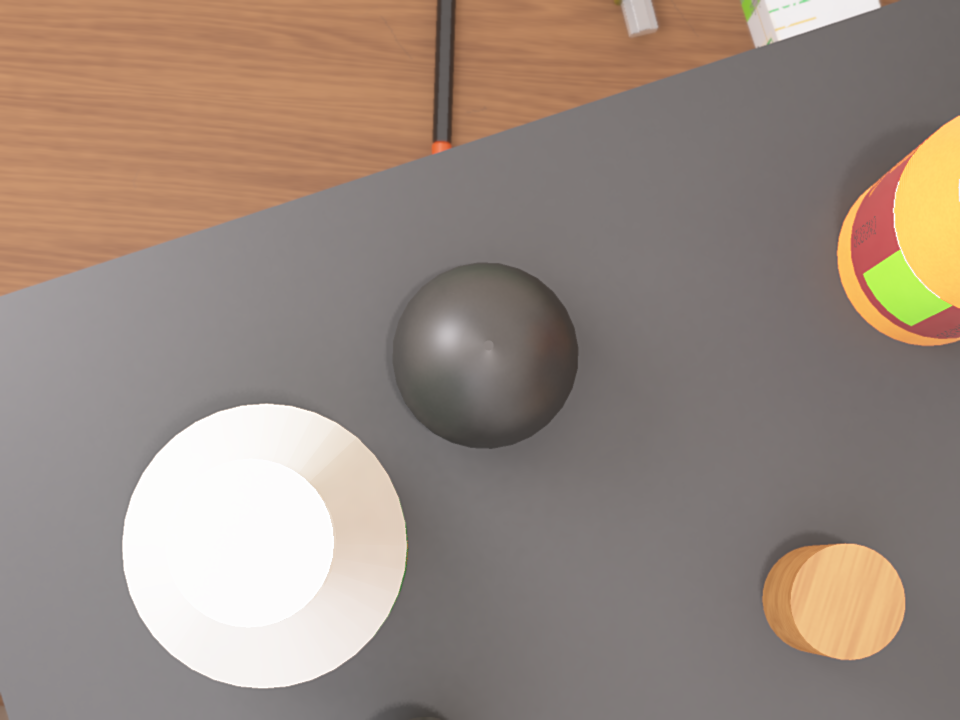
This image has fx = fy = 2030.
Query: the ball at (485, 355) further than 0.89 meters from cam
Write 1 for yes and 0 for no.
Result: 0
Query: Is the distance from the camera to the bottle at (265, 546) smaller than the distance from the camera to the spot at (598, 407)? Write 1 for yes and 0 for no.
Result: 1
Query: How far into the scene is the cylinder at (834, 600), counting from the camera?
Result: About 0.448 meters.
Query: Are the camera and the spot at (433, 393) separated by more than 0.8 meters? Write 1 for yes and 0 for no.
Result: 0
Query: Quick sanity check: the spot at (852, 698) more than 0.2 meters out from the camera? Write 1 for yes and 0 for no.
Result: 1
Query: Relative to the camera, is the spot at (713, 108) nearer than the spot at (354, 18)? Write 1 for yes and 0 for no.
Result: 1
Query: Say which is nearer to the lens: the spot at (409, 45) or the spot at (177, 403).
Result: The spot at (177, 403).
